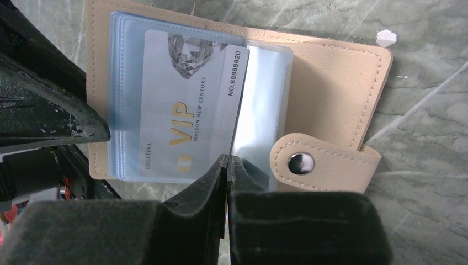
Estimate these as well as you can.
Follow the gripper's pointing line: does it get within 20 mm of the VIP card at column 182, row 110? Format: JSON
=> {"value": false}
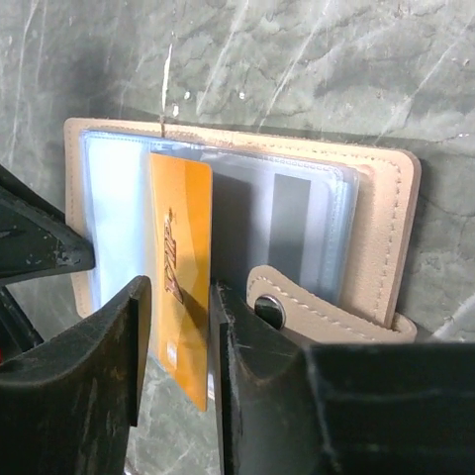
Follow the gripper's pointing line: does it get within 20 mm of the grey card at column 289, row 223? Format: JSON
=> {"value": false}
